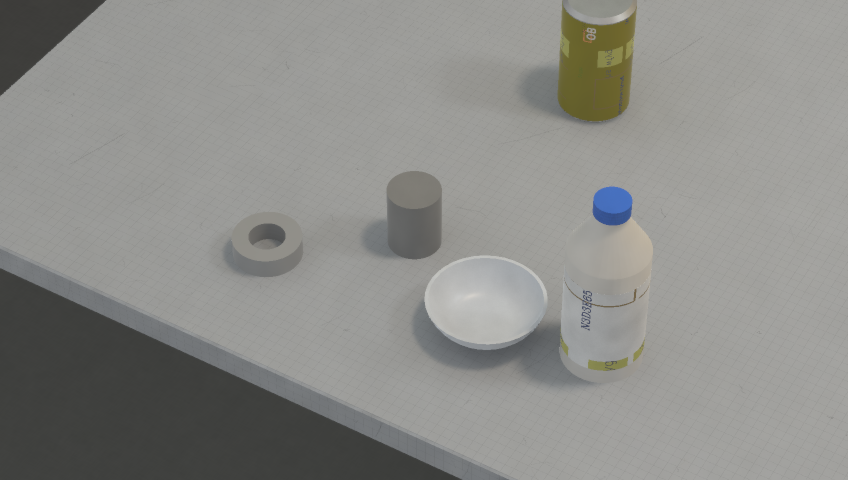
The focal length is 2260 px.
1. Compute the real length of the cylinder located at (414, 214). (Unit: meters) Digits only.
0.07
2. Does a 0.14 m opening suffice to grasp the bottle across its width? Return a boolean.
True
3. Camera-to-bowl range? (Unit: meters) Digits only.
1.90
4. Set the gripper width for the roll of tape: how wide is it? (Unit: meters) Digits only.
0.06
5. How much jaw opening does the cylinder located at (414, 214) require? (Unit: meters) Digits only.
0.05
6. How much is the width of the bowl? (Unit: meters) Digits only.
0.10
